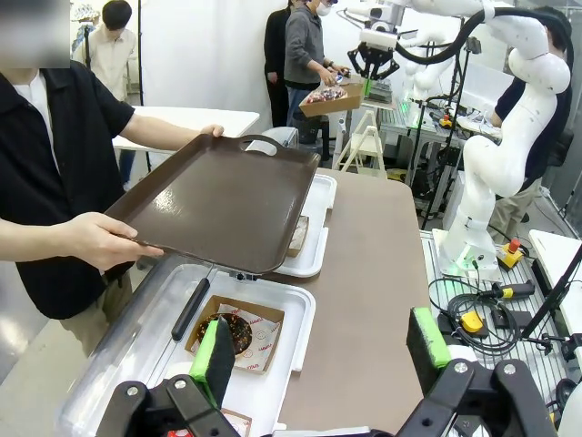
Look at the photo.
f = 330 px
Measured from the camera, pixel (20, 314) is 147.5 cm away.
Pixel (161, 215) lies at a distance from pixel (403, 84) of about 269.3 cm.
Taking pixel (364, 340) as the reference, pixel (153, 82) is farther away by 199.3 cm.
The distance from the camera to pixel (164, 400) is 8.7 cm.
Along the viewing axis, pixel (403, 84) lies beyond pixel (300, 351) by 208.7 cm.
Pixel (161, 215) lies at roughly 53.0 cm from the camera.
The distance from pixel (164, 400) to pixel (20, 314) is 218.5 cm.
